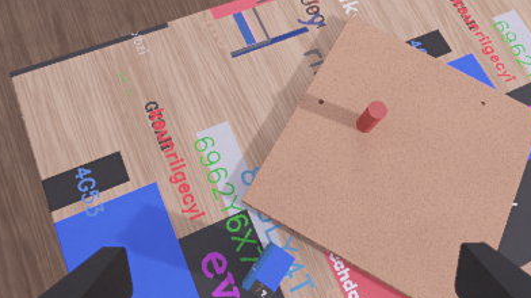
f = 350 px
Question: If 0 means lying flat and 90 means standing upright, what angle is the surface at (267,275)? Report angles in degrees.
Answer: 0 degrees

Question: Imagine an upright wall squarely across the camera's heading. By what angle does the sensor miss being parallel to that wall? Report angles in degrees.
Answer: 74 degrees

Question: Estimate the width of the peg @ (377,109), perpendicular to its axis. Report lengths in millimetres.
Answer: 16 millimetres

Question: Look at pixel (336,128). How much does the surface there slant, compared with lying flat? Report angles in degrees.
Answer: 0 degrees

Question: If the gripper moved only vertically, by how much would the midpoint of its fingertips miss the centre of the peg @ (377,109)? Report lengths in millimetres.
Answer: 146 millimetres

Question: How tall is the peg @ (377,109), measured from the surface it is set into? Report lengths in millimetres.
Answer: 35 millimetres

